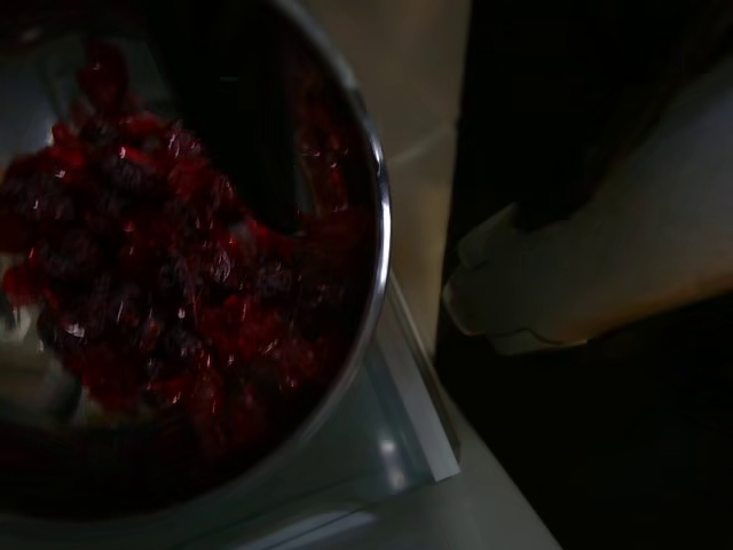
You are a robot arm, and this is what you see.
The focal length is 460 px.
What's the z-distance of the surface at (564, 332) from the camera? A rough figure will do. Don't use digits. two hundred twenty-one millimetres
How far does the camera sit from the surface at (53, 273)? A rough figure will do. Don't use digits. one hundred sixty-two millimetres
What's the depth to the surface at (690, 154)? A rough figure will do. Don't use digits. one hundred fifty-two millimetres
